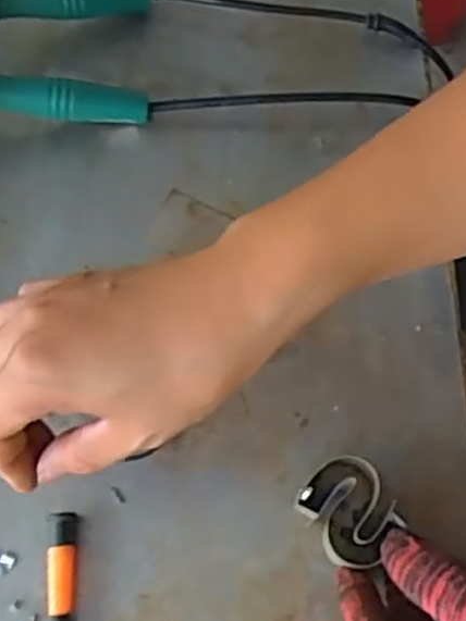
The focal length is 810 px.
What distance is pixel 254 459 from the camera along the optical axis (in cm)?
44.8

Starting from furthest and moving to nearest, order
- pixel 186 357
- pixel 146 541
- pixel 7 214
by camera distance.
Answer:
pixel 7 214 → pixel 146 541 → pixel 186 357

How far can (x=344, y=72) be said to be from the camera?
0.566 m

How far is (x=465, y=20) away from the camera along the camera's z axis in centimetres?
144.6

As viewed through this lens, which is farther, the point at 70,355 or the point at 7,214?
the point at 7,214

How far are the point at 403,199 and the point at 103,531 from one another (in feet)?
0.802

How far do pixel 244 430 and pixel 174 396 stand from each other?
13.9 cm

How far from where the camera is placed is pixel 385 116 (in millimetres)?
530

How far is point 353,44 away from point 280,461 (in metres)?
0.296

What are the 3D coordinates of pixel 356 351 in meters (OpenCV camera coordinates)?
(0.073, 0.024, 0.471)

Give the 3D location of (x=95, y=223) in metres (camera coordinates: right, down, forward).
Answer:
(-0.084, -0.054, 0.508)

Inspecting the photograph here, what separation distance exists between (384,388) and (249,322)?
6.82 inches

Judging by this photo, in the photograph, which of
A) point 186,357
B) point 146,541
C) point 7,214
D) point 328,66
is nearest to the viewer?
point 186,357

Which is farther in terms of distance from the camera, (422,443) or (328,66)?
(328,66)

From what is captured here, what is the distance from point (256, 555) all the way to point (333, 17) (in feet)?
1.164

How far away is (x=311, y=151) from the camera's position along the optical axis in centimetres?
52.4

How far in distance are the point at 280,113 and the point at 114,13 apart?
0.433ft

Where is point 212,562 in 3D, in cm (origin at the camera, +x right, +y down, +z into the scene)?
(-0.9, 13.1, 43.3)

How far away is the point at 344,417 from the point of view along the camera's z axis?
1.508ft

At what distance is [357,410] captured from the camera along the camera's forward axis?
1.514 feet

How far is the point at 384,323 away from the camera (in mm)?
477

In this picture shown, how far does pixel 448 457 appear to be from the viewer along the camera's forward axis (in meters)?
0.450

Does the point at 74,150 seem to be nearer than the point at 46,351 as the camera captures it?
No
